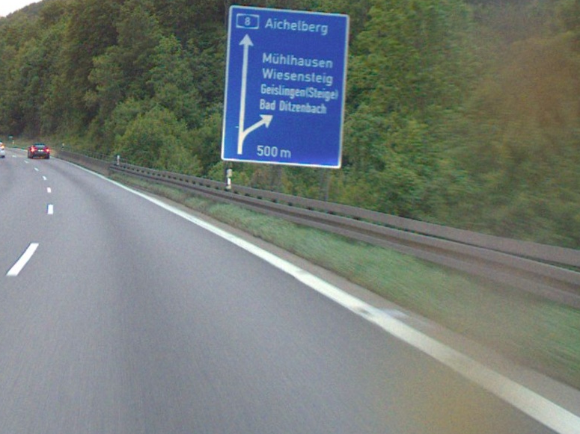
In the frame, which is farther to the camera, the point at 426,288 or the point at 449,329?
the point at 426,288

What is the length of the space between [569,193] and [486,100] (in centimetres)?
339

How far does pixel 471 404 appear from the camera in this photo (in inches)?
318

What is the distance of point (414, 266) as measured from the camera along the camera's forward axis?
15.6 meters

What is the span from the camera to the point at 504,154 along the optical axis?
2871 centimetres

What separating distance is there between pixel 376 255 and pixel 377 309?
11.1 feet

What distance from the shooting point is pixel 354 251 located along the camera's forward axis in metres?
17.9

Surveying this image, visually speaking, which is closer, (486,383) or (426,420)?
(426,420)

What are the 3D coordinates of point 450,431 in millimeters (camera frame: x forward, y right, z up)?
(7244, 917, -1183)

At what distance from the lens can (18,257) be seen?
18900mm

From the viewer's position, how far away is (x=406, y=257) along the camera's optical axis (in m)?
16.3

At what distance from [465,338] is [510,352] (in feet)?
2.68

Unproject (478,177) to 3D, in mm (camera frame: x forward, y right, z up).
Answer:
(32735, 4937, 1021)

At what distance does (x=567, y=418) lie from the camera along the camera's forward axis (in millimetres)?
7765

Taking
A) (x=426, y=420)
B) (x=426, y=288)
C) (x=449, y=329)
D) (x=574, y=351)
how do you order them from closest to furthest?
(x=426, y=420), (x=574, y=351), (x=449, y=329), (x=426, y=288)

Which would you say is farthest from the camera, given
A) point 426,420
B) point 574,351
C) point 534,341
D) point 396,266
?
point 396,266

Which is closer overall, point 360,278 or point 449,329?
point 449,329

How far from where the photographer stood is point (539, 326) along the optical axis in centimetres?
1046

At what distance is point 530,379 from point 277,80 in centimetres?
3661

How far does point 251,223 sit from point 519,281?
15405mm

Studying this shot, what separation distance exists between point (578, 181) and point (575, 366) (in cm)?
2269

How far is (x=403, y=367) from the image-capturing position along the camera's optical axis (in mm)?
9494

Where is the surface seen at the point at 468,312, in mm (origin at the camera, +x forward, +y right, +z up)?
(11977, 1695, -874)
